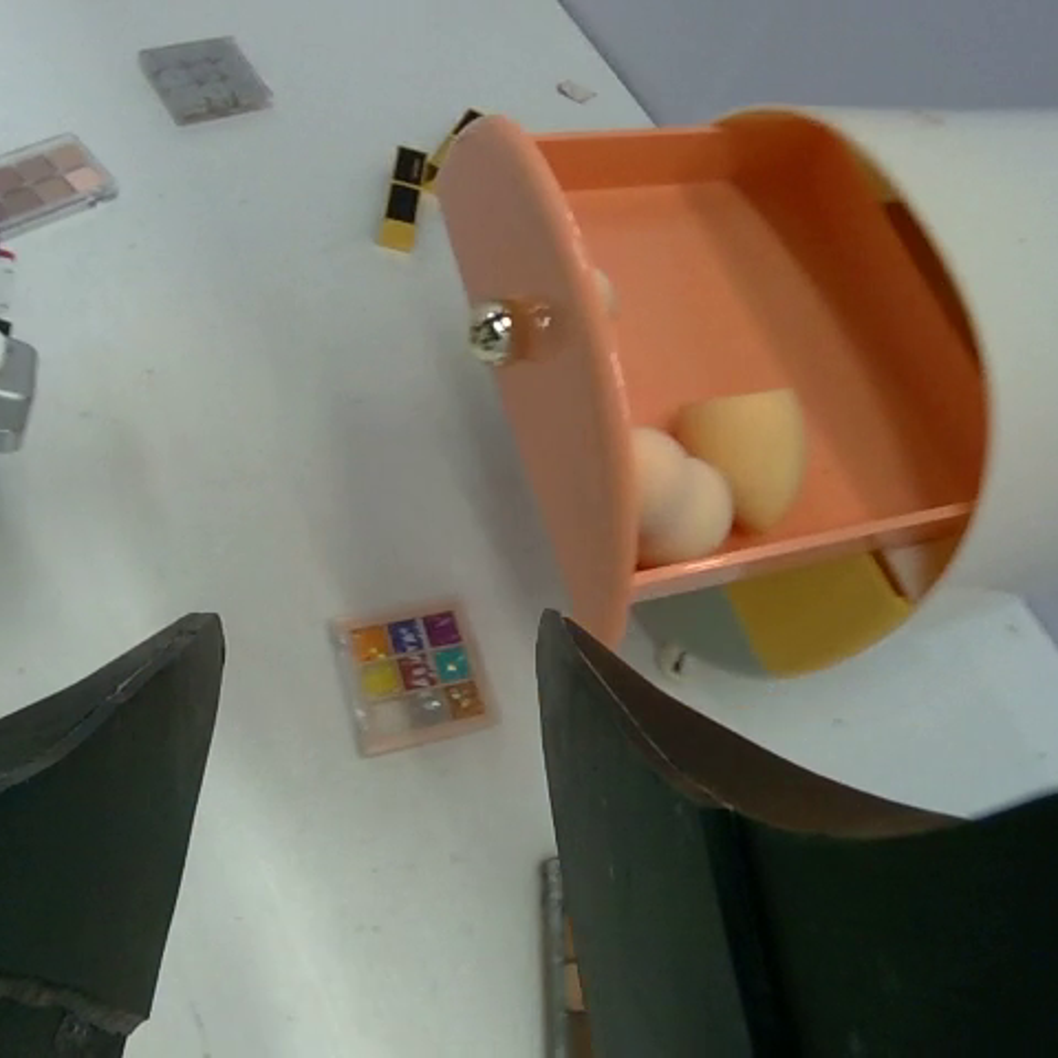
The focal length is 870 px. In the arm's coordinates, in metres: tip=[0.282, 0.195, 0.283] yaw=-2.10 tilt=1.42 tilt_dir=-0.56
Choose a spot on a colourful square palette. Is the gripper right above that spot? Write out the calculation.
Colourful square palette: at (413, 677)
Going straight down, the gripper lands at: (264, 883)
Offset right in the picture ~ 0.064 m
Offset up in the picture ~ 0.097 m
Picture right, in the arm's axes = (cos(yaw), sin(yaw)) = (cos(-2.10), sin(-2.10)) = (-0.505, -0.863)
Picture up, in the arm's axes = (-sin(yaw), cos(yaw)) = (0.863, -0.505)
Move = offset right * picture right + offset up * picture up = 0.064 * (-0.505, -0.863) + 0.097 * (0.863, -0.505) = (0.051, -0.104) m
New position = tip + move = (0.282, 0.195) + (0.051, -0.104) = (0.333, 0.091) m
Distance to move = sqrt(0.051**2 + (-0.104)**2) = 0.116 m
Lined up (within 0.02 m)? 0.116 >= 0.02, so no
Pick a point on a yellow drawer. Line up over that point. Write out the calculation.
Yellow drawer: at (812, 613)
Going straight down, the gripper lands at: (264, 883)
Offset right in the picture ~ 0.199 m
Offset up in the picture ~ 0.090 m
Picture right, in the arm's axes = (cos(yaw), sin(yaw)) = (cos(-2.10), sin(-2.10)) = (-0.505, -0.863)
Picture up, in the arm's axes = (-sin(yaw), cos(yaw)) = (0.863, -0.505)
Move = offset right * picture right + offset up * picture up = 0.199 * (-0.505, -0.863) + 0.090 * (0.863, -0.505) = (-0.023, -0.217) m
New position = tip + move = (0.282, 0.195) + (-0.023, -0.217) = (0.259, -0.022) m
Distance to move = sqrt((-0.023)**2 + (-0.217)**2) = 0.218 m
Lined up already (within 0.02 m)? 0.218 >= 0.02, so no
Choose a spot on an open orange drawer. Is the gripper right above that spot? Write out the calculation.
Open orange drawer: at (558, 331)
Going straight down, the gripper lands at: (264, 883)
Offset right in the picture ~ 0.062 m
Offset up in the picture ~ 0.131 m
Picture right, in the arm's axes = (cos(yaw), sin(yaw)) = (cos(-2.10), sin(-2.10)) = (-0.505, -0.863)
Picture up, in the arm's axes = (-sin(yaw), cos(yaw)) = (0.863, -0.505)
Move = offset right * picture right + offset up * picture up = 0.062 * (-0.505, -0.863) + 0.131 * (0.863, -0.505) = (0.082, -0.120) m
New position = tip + move = (0.282, 0.195) + (0.082, -0.120) = (0.364, 0.075) m
Distance to move = sqrt(0.082**2 + (-0.120)**2) = 0.145 m
Lined up (within 0.02 m)? 0.145 >= 0.02, so no
